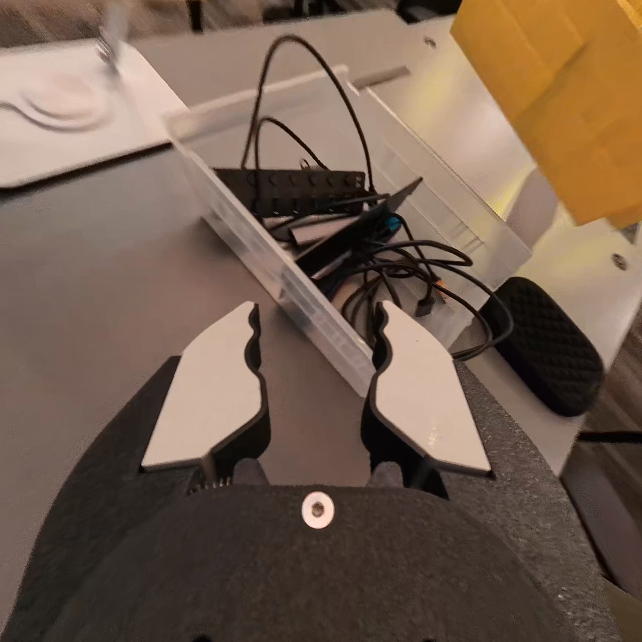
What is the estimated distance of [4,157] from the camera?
0.844ft

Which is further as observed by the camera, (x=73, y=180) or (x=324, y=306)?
(x=73, y=180)

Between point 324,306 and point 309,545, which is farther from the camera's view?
point 324,306

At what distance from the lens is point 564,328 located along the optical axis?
14.35 inches

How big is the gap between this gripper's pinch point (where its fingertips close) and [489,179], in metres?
0.50

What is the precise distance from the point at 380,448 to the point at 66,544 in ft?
0.22

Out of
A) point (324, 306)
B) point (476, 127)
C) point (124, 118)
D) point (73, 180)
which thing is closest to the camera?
point (324, 306)

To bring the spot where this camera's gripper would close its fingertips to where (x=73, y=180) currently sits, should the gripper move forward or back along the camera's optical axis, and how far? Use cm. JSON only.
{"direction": "forward", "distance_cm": 12.8}

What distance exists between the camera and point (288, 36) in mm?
260

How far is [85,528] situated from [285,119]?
459 millimetres

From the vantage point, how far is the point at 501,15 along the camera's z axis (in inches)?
10.09

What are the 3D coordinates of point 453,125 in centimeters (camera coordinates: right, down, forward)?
(24.2, -35.7, 49.3)

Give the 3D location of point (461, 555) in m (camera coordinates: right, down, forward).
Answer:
(0.023, 0.038, 0.044)

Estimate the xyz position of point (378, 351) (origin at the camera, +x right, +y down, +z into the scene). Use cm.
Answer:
(2.2, 1.2, 10.4)

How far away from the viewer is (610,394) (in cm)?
135.4

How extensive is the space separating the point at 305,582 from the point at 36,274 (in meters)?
0.32

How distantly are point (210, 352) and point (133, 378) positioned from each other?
18.7cm

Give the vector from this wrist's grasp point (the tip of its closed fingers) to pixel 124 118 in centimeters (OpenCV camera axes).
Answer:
(-22.3, -22.3, 16.4)

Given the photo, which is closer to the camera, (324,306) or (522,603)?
(522,603)

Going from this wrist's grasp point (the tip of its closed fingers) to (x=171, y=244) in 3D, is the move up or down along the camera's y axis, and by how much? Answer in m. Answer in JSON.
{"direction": "up", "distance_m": 0.070}

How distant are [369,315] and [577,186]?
23.7 cm

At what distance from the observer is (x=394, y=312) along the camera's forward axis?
0.382ft

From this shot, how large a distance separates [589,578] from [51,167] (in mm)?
429

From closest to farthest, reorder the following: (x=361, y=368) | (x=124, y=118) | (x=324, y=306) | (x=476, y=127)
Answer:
(x=324, y=306), (x=361, y=368), (x=124, y=118), (x=476, y=127)

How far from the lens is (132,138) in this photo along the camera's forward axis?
302mm

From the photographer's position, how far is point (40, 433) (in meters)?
0.20

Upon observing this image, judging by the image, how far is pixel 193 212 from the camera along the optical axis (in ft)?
0.97
